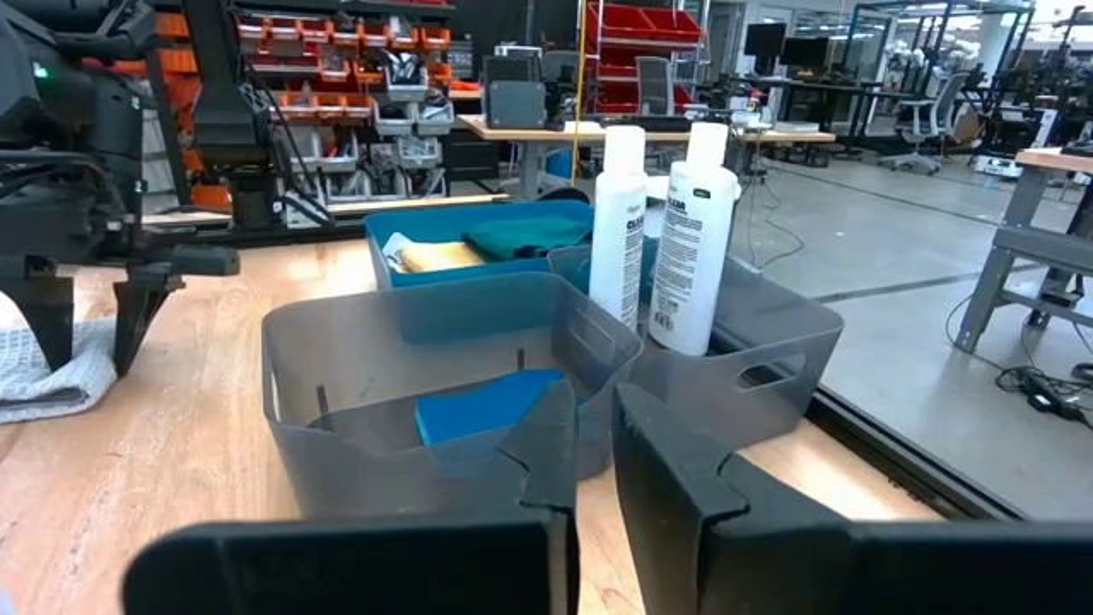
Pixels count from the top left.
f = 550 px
Q1. Reply with right or left: which side of the white bottle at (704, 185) is the light grey cloth at (43, 393) on in the image?
A1. left

Q2. If the light grey cloth at (43, 393) stays put, which way does the white cap at (624, 147) go to reach it, right or left?
A2. left

Q3. Relative to the white bottle, is the dark green cloth at (506, 240) on the left or the right in the image?
A3. left

Q4. Using the dark green cloth at (506, 240) as the anchor, which vertical direction in the image is the light grey cloth at (43, 393)? Answer up or down.
A4. down

Q5. Is the white cap at (624, 147) less wide than 50mm?
A5. yes

Q6. Is the light grey cloth at (43, 393) closer to the camera than the dark green cloth at (506, 240)? Answer closer if so, farther if not.
A6. closer

Q7. The dark green cloth at (506, 240) is fixed. To meet it, should the white cap at (624, 147) go farther from the camera or closer to the camera? Reply with one of those two words.
A7. farther

